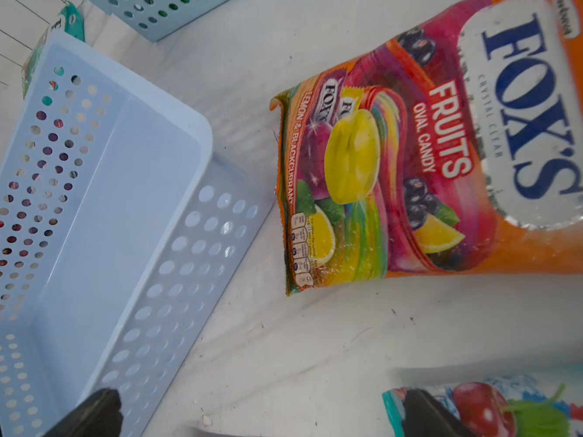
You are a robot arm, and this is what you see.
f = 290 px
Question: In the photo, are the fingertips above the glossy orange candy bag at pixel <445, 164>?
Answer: No.

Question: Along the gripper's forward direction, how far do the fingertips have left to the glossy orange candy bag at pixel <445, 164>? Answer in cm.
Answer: Looks like 7.3 cm.

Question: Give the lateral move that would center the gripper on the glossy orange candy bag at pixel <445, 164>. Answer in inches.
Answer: 3.3 in right, more or less.

